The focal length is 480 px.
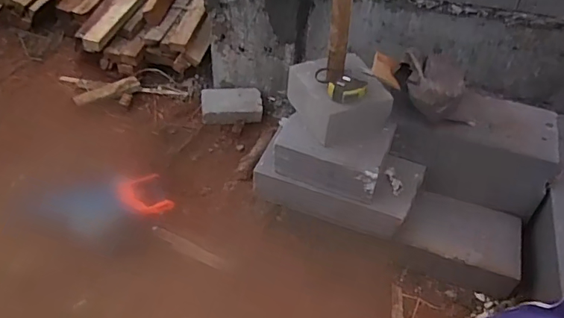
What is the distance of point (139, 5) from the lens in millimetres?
1901

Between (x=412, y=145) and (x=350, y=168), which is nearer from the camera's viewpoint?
(x=350, y=168)

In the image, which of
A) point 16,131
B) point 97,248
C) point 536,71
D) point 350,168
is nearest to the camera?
point 350,168

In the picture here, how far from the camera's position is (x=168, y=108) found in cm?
169.2

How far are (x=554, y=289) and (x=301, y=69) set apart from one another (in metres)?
0.754

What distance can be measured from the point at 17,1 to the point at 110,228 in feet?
4.053

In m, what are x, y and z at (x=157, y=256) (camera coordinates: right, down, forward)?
(-0.314, 0.246, 1.207)

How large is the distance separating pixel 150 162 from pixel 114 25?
0.635 m

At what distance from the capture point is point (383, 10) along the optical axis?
57.14 inches

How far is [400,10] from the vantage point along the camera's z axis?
4.702 feet

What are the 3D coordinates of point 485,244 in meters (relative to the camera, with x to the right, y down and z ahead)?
(0.506, 0.212, 1.187)

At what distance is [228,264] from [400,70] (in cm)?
64.5

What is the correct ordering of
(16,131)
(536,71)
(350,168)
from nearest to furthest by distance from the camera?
(350,168) → (536,71) → (16,131)

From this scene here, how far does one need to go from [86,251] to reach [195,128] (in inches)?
22.60

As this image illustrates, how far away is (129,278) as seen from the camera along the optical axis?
113.9 centimetres

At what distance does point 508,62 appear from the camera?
1429 millimetres

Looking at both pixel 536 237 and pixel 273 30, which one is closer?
pixel 536 237

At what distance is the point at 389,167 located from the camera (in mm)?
1199

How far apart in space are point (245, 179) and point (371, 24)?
621 mm

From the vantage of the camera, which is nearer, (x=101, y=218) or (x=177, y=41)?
(x=101, y=218)

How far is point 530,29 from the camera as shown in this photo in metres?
1.368

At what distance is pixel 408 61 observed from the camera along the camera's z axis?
1.114m

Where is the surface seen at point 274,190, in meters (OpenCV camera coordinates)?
(-0.020, 0.080, 1.197)
